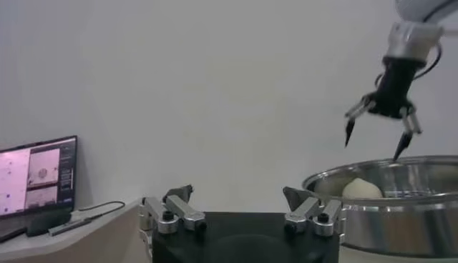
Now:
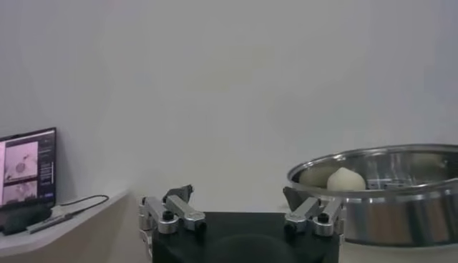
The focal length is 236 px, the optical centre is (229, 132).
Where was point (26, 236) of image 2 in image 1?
[49, 238]
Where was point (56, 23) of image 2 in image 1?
[82, 38]
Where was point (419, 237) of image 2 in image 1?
[440, 248]
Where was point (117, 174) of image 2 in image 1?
[132, 181]
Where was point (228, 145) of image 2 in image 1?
[242, 155]
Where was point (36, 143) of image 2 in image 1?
[57, 150]
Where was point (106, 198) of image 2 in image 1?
[123, 204]
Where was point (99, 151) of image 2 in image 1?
[117, 158]
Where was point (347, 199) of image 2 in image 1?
[363, 208]
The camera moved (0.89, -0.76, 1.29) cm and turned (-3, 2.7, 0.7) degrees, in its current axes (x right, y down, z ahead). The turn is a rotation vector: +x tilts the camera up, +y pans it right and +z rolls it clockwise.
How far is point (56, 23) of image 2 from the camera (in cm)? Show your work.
Same point in image 1: (82, 38)
Lens distortion: small
With the camera's turn undone = (82, 38) rotated by (3, -2.7, -0.7) degrees = (61, 22)
Parallax in x = 61 - 56 = 5 px, too small to triangulate
Depth ≈ 80.5 cm
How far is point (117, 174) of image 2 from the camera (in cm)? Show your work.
Same point in image 1: (132, 181)
Lens distortion: small
With the camera's turn undone = (132, 181) rotated by (3, -2.7, -0.7) degrees = (120, 170)
Parallax in y = 170 - 174 = -4 px, too small to triangulate
Depth ≈ 78.8 cm
